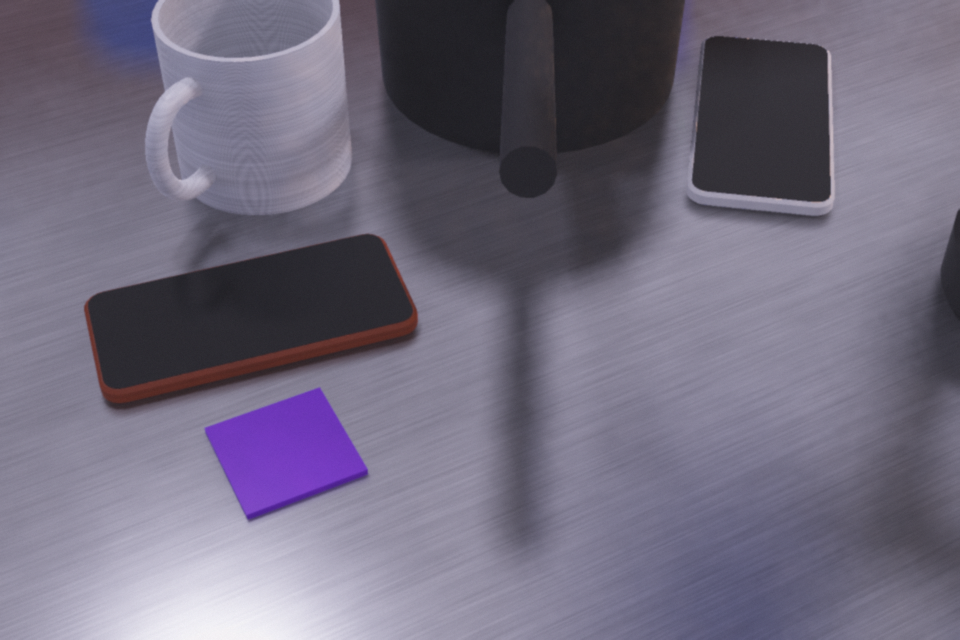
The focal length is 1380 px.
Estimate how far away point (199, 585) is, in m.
0.521
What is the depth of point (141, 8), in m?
0.829
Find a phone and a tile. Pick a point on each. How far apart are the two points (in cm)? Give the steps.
Phone: pixel (246, 317), depth ≈ 61.7 cm
Tile: pixel (285, 452), depth ≈ 56.5 cm
Difference across the image ≈ 6.1 cm
Depth difference = 61.7 - 56.5 = 5.2 cm
Distance = √(difference across the image² + depth difference²) = √(6.1² + 5.2²) = 8.0 cm
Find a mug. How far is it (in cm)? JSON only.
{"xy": [250, 106], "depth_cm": 64.0}
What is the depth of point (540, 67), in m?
0.580
